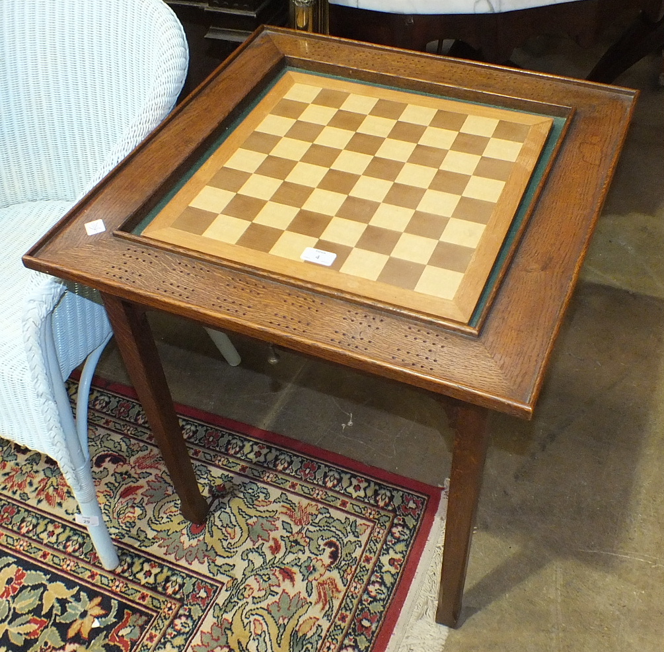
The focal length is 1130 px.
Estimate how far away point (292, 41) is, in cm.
182.5
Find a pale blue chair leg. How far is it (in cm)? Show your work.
Position in the image: (78, 452)
Opposite edges: (50, 317), (106, 568)
Size in the image = √((106 − 50)² + (568 − 317)²) = 257 px
Real size ≈ 39.8 cm
Depth = focal length × real size / size in the image = 1130 × 39.8 / 257 = 175.0 cm
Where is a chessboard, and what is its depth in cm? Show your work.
Position in the image: (361, 193)
Opposite edges: (158, 210), (524, 190)
Size in the image = √((524 − 158)² + (210 − 190)²) = 367 px
Real size ≈ 50.4 cm
Depth = focal length × real size / size in the image = 1130 × 50.4 / 367 = 155.2 cm
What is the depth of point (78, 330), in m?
1.717
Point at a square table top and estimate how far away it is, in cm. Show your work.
Position in the image: (349, 302)
Opposite edges: (75, 209), (600, 209)
Size in the image = 600 − 75 = 525 px
Real size ≈ 71.0 cm
Depth = focal length × real size / size in the image = 1130 × 71.0 / 525 = 152.8 cm
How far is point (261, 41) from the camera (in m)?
1.831
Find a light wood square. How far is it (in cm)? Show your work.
Position in the image: (439, 282)
Opposite edges: (417, 282), (460, 282)
Size in the image = 460 − 417 = 43 px
Real size ≈ 5.5 cm
Depth = focal length × real size / size in the image = 1130 × 5.5 / 43 = 144.5 cm
